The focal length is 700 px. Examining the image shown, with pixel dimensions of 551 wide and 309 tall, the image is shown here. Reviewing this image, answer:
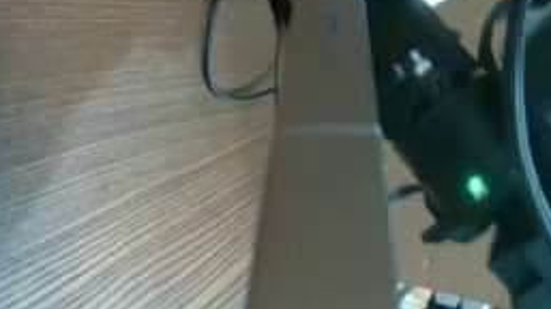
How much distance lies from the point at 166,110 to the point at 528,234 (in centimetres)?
19.0

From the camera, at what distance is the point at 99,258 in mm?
343

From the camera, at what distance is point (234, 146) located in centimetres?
46.6

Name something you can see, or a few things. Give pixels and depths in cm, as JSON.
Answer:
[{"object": "phone", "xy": [320, 256], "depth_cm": 7.7}]

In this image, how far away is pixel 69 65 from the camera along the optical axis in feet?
0.924

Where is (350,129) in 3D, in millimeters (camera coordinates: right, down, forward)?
(11, -3, 96)

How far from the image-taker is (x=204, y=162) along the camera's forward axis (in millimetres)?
428

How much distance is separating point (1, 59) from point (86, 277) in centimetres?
12.8

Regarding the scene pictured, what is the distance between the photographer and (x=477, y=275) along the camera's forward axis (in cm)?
89.5

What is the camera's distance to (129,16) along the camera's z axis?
1.021 feet

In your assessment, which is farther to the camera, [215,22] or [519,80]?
[215,22]

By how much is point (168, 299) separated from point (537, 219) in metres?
0.239

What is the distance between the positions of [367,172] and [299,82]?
0.025m

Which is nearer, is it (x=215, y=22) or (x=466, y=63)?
(x=466, y=63)

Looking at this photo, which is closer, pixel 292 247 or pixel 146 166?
pixel 292 247

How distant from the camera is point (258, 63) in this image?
469 mm

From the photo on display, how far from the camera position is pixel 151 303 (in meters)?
0.412

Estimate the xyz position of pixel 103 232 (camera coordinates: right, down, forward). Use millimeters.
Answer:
(-81, 37, 339)
